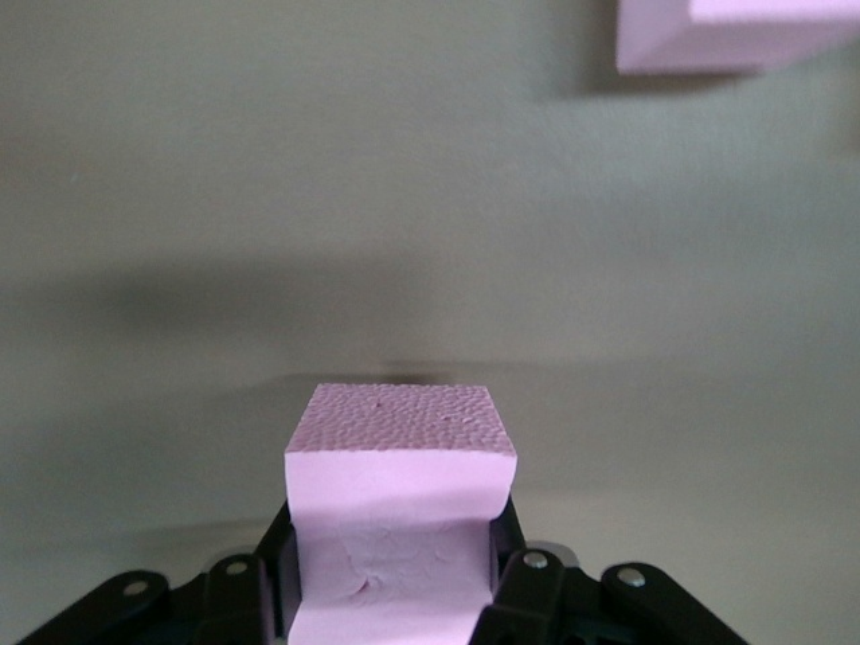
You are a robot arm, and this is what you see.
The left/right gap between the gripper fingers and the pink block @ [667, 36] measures 8.2 cm right.
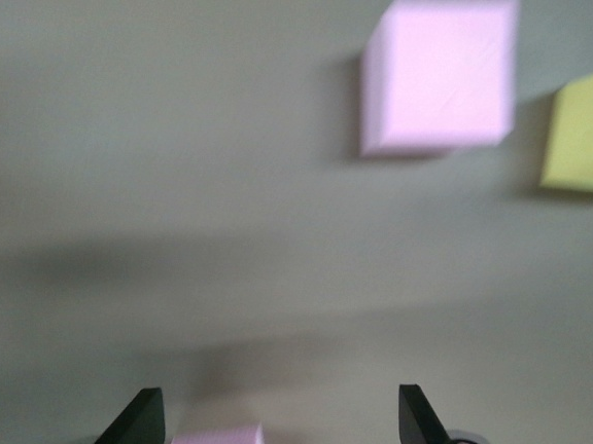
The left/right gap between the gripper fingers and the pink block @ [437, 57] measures 7.2 cm right.
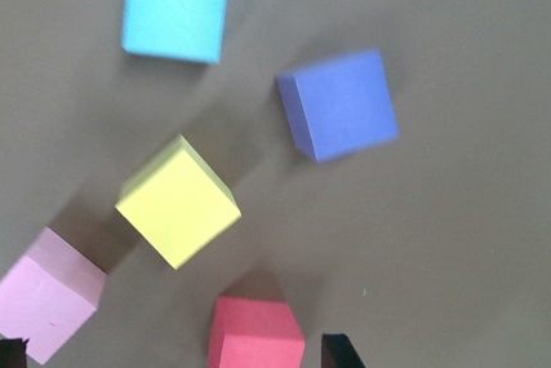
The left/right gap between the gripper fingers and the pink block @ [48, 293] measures 9.7 cm left.
